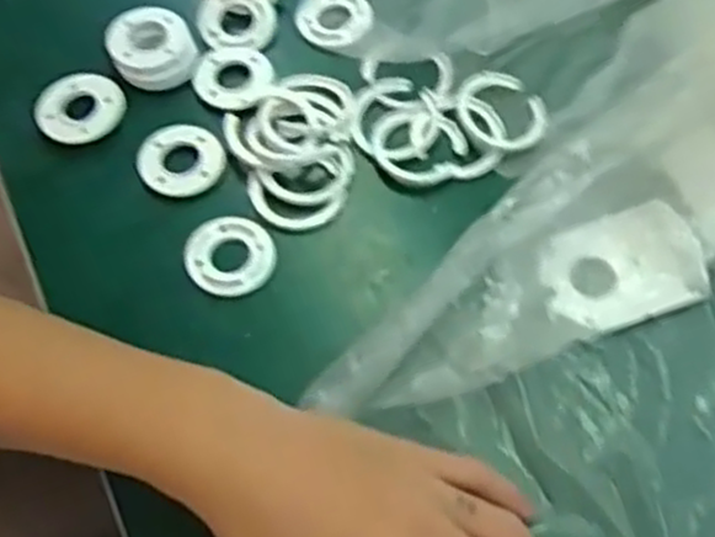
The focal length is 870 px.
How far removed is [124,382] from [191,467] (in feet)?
0.158

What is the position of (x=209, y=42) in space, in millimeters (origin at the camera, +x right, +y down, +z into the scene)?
(-87, -133, 515)

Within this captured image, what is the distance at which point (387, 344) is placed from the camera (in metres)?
0.416

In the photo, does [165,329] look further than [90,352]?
Yes

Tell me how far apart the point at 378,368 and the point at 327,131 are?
143mm

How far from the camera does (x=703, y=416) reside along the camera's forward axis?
0.411 m

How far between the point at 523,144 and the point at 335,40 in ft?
0.428

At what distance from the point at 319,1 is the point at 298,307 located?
0.673 feet

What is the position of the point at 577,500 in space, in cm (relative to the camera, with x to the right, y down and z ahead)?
(10.1, 10.6, 39.8)

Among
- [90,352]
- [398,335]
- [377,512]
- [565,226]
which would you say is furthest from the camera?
[565,226]

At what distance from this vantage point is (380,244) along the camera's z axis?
46.1cm

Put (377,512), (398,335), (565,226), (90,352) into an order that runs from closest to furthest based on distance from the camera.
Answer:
(377,512)
(90,352)
(398,335)
(565,226)

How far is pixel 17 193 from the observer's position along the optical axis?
0.473 meters

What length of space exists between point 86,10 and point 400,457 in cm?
34.4

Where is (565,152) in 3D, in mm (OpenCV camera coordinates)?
(104, -58, 437)

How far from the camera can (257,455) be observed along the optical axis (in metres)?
0.330

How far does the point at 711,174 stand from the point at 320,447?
0.271m

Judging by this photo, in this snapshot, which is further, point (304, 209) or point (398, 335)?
point (304, 209)

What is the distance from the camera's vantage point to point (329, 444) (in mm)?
340

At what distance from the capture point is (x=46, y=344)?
0.370 m

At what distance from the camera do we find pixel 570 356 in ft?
1.408

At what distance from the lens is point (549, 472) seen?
1.323 ft
